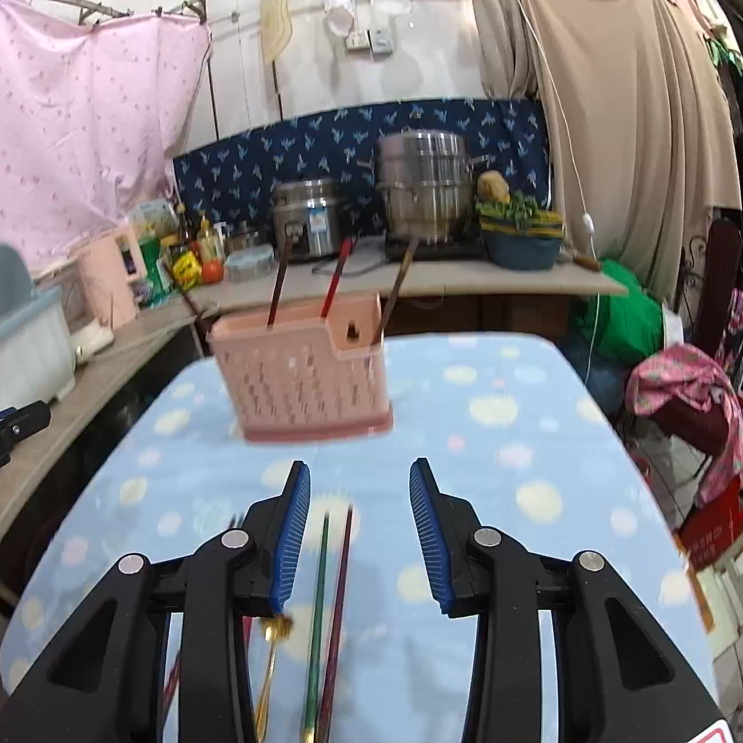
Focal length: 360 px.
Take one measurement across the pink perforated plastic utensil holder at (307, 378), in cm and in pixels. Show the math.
Actual size ~ 16.0 cm
Edges: (291, 302), (309, 440)
Size in the image = sqrt((309 - 291)**2 + (440 - 302)**2) = 139 px
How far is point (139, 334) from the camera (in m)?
0.66
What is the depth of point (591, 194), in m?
0.90
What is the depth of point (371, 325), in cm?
39.8
